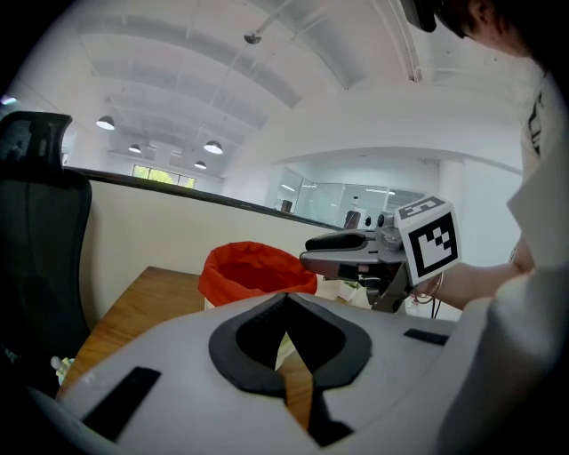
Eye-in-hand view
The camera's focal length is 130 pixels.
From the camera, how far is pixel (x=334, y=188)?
Approximately 3.99 meters.
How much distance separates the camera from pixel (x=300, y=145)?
Looks like 2.53 meters.
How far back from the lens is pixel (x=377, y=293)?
Depth: 0.15 meters.
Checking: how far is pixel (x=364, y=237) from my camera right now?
About 0.18 meters from the camera.
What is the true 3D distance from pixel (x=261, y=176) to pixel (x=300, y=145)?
About 1.53 meters, straight-line.
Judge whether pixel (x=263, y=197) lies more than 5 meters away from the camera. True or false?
False.
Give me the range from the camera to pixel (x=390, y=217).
Depth: 0.15 meters.
